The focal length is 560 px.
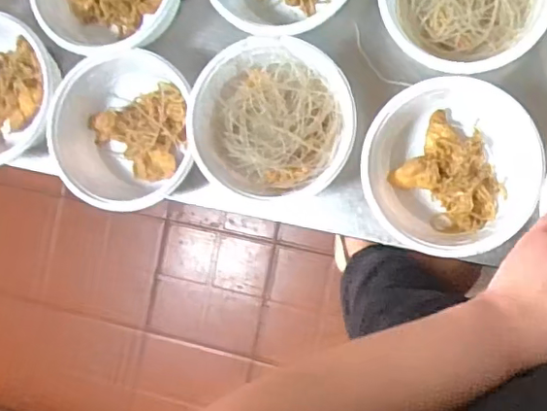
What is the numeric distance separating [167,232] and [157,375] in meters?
0.396

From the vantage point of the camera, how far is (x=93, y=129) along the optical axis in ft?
2.210

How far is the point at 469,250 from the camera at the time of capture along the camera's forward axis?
54.2cm

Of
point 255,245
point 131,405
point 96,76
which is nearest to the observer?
point 96,76

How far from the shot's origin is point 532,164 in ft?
1.831

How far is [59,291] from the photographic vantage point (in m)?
1.808

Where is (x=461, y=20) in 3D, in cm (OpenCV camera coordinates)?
(19.1, -18.7, 54.3)

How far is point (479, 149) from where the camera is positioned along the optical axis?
0.556 meters

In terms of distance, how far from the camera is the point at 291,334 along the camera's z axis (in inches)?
59.63

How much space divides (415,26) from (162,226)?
108.8cm

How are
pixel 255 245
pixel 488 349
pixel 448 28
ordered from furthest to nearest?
pixel 255 245 > pixel 448 28 > pixel 488 349

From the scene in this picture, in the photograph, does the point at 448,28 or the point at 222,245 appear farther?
the point at 222,245

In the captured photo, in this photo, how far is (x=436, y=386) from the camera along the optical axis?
0.420m

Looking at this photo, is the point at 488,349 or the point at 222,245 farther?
the point at 222,245

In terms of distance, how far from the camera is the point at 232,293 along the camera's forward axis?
4.926 ft

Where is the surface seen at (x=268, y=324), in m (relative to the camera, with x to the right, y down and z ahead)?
(-0.009, 0.309, 1.505)

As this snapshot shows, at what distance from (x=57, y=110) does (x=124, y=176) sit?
0.370 feet

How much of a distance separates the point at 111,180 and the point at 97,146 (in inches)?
1.82

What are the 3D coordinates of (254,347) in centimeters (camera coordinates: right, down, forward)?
(-4.4, 36.9, 151.1)

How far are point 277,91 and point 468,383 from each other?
0.344 metres

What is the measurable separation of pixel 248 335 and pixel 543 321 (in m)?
1.154

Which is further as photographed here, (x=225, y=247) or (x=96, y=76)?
(x=225, y=247)

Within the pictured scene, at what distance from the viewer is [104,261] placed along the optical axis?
1.608m
